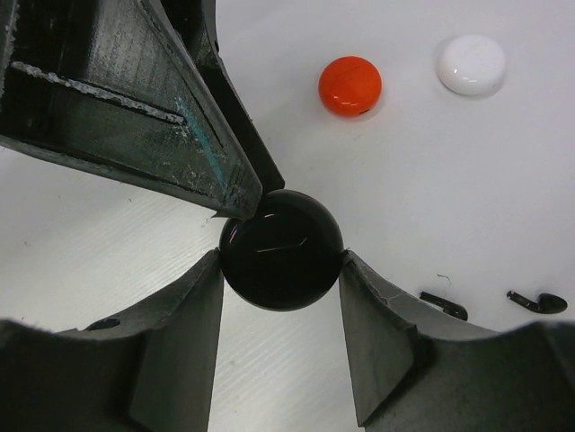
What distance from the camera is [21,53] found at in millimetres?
96

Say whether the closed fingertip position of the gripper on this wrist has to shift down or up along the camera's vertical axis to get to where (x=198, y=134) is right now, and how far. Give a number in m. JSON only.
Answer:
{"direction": "up", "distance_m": 0.042}

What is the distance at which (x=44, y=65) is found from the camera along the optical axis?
10.2 cm

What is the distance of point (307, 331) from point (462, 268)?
0.117 meters

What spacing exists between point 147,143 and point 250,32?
0.807ft

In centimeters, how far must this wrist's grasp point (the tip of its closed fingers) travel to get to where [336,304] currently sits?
11.2

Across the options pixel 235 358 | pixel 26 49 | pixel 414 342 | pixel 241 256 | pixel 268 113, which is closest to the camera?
pixel 414 342

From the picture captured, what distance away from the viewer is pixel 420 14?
0.983 ft

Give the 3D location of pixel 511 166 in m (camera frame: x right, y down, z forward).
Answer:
(0.167, -0.038, 0.259)

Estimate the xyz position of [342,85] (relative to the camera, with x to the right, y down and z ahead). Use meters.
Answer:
(0.042, -0.101, 0.268)

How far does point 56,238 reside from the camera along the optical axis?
277 mm

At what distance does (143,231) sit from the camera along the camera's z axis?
0.272m

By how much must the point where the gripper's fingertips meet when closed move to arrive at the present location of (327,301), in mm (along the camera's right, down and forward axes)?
(30, 43, 97)

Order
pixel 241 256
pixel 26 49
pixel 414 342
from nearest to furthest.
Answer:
pixel 414 342
pixel 26 49
pixel 241 256

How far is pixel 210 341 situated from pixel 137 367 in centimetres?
5.9

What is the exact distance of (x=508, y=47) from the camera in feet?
0.934

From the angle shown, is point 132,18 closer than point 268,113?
Yes

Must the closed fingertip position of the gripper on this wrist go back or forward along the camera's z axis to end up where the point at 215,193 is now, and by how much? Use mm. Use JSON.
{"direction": "back", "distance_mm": 38}

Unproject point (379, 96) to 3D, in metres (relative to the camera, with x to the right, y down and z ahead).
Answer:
(0.075, -0.097, 0.283)

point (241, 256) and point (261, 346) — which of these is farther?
point (261, 346)

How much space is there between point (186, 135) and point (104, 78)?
3.0 cm

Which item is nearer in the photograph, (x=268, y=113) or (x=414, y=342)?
(x=414, y=342)

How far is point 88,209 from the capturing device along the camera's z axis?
281 millimetres

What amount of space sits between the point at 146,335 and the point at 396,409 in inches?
2.19

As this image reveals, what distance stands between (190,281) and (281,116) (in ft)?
0.684

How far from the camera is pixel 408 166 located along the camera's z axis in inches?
10.50

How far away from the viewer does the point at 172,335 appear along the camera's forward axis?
0.079m
